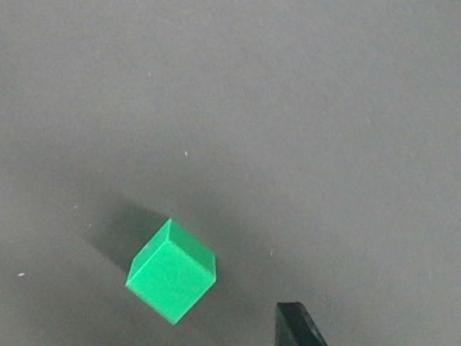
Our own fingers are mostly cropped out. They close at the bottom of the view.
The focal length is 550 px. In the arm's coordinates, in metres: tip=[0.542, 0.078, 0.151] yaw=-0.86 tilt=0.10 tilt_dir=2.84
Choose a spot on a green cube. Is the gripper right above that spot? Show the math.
Green cube: pixel (174, 269)
Going straight down, the gripper lands at: (157, 206)
Error right in the picture ≈ 0.012 m
Error up in the picture ≈ -0.025 m
Picture right, in the arm's axes = (cos(yaw), sin(yaw)) = (cos(-0.86), sin(-0.86)) = (0.652, -0.758)
Picture up, in the arm's axes = (-sin(yaw), cos(yaw)) = (0.758, 0.652)
Move = error right × picture right + error up × picture up = 0.012 × (0.652, -0.758) + (-0.025) × (0.758, 0.652) = (-0.011, -0.025) m
Goal = tip + move = (0.542, 0.078) + (-0.011, -0.025) = (0.531, 0.053) m
Distance to move = √((-0.011)² + (-0.025)²) = 0.027 m
Lined up (within 0.02 m)? 0.027 ≥ 0.02, so no
